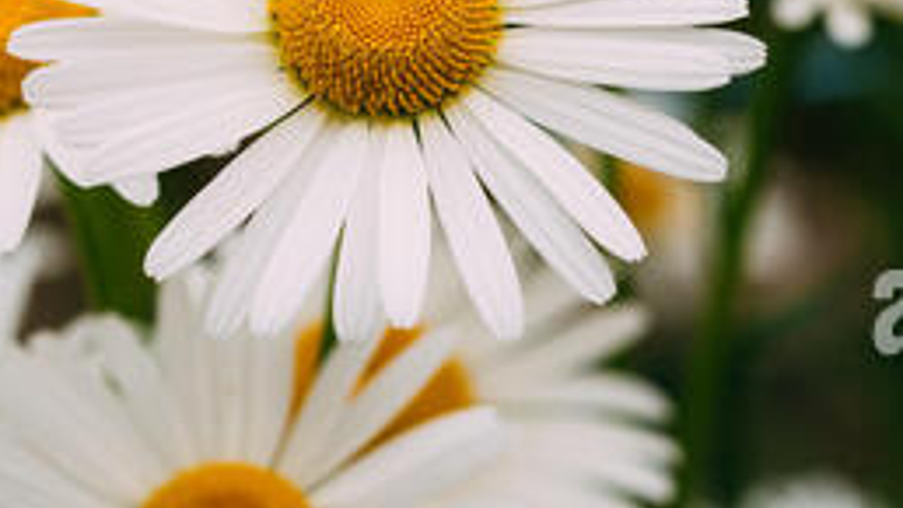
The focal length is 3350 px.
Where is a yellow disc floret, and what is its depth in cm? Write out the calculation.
Location: (386, 12)
Edge pixels: (274, 15), (495, 8)
Span in the image = √((495 - 274)² + (15 - 8)²) = 221 px
True span ≈ 1.8 cm
Distance = focal length × true span / span in the image = 3350 × 1.8 / 221 = 27.3 cm
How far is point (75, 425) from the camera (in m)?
0.296
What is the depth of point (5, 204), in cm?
27.3
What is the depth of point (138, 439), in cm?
30.1
